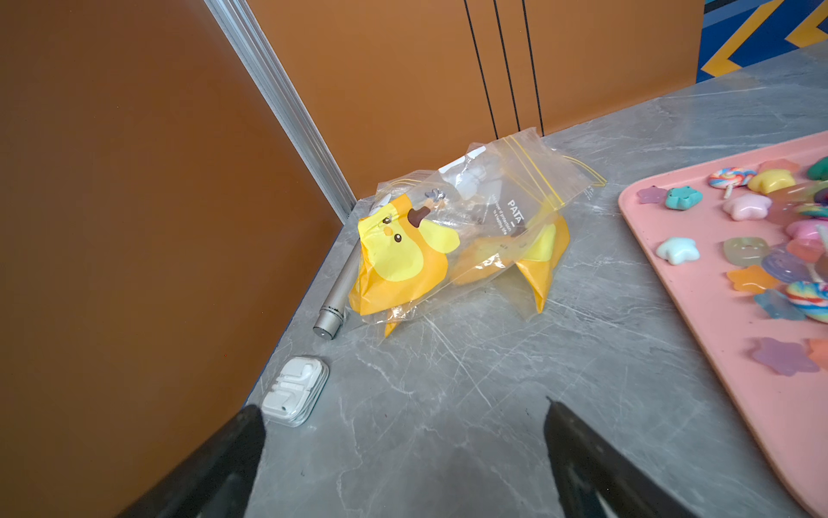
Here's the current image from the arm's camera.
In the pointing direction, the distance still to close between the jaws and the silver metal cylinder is 20.3 cm.
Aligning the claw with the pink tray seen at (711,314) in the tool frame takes 19.9 cm to the right and 2.9 cm down.
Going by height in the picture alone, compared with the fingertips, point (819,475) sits lower.
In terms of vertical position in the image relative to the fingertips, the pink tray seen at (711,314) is further up.
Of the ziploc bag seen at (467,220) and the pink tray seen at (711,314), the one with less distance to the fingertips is the ziploc bag.
